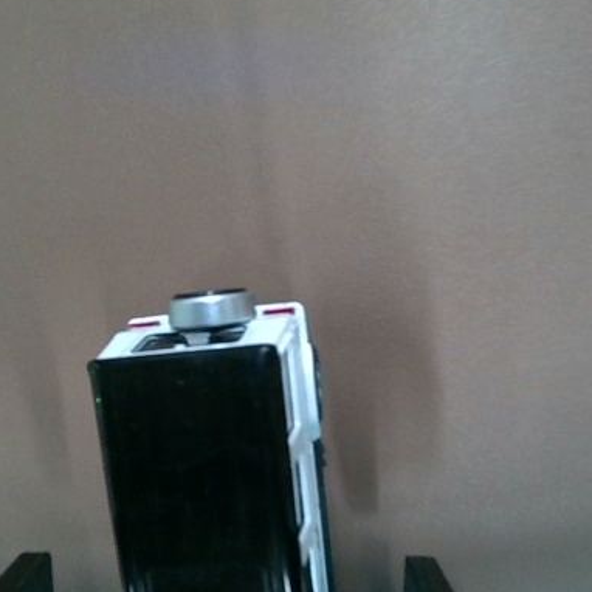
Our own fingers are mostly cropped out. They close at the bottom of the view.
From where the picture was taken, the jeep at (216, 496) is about 12 centimetres away.
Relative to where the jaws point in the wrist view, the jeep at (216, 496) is 4 centimetres up.
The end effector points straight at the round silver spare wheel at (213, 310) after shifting 0 centimetres to the left and 7 centimetres up.
